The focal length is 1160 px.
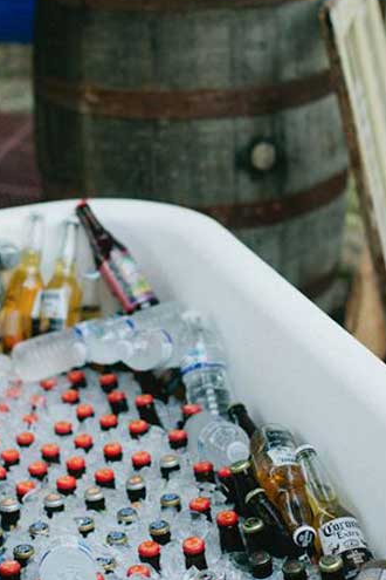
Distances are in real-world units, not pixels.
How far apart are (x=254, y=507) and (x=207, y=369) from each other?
41 cm

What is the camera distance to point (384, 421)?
184 centimetres

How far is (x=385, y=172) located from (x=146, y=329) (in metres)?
1.10

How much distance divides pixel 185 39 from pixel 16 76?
2.84 meters

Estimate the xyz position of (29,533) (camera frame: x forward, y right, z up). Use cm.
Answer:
(198, -28, -42)

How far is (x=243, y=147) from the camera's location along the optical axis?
2.90 meters

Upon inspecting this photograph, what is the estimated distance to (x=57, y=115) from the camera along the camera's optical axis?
2.98 metres

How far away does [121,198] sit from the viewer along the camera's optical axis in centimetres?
289

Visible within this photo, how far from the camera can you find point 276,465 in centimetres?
198

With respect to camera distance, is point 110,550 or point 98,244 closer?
point 110,550

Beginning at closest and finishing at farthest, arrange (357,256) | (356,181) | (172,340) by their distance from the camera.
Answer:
1. (172,340)
2. (356,181)
3. (357,256)

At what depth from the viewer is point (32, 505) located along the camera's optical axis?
2066mm

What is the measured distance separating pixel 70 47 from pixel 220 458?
1.23 metres

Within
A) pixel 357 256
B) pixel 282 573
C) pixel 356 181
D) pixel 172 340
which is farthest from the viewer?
pixel 357 256

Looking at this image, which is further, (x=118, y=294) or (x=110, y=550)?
(x=118, y=294)

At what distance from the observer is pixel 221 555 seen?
190 cm

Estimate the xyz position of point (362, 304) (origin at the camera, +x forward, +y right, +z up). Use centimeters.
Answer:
(331, 48, -4)

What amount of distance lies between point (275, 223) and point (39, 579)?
56.7 inches

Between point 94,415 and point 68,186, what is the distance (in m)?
0.87

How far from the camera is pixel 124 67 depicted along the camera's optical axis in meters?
2.83

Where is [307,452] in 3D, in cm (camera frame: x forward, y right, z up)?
(200, 20, -28)

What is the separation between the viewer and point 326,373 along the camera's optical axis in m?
1.99

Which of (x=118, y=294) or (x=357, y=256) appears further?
(x=357, y=256)
